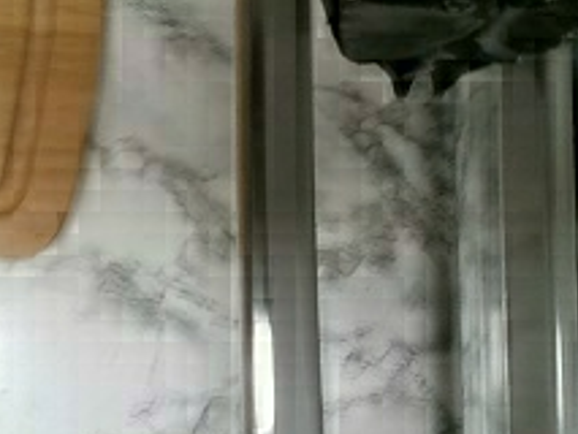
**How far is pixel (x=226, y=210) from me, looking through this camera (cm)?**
33.6 cm.

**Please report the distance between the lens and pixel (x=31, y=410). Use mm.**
309 mm.

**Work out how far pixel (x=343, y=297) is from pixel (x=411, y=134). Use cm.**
7.7 cm.

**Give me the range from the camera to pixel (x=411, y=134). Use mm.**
365 mm.

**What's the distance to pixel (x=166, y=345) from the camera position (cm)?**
32.5 cm.

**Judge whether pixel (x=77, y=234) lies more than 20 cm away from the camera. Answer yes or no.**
Yes.

